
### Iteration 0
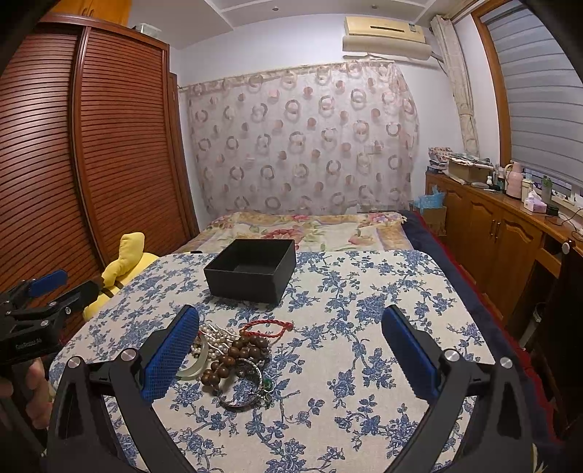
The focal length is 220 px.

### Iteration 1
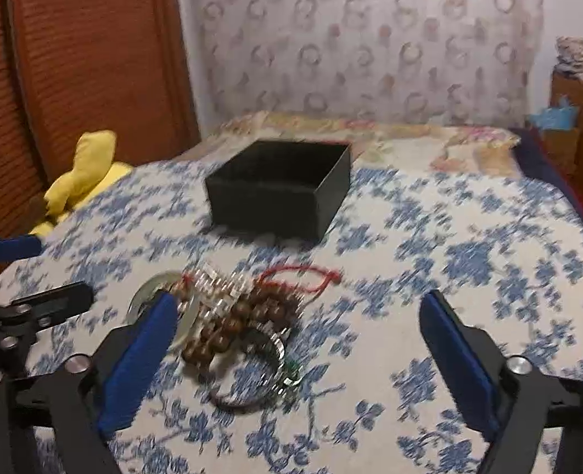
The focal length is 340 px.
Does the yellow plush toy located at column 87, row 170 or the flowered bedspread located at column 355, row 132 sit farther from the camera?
the flowered bedspread

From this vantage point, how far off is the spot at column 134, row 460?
0.16 m

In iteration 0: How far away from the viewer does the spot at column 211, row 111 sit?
1.93 m

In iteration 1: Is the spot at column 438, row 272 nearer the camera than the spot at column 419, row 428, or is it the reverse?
the spot at column 419, row 428

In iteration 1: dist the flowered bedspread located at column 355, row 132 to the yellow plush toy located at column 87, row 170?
1.08 m

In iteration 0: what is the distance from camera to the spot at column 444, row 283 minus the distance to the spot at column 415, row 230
-0.85 m

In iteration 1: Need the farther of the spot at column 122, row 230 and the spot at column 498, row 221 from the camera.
the spot at column 122, row 230

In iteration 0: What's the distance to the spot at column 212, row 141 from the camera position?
2.06 m

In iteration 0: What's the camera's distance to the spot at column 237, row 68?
1.72 m

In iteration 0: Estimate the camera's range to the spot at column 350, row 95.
1.72 m

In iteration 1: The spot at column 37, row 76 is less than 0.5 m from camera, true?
nope

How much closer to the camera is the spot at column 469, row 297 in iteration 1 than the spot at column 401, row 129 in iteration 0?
1.51 m

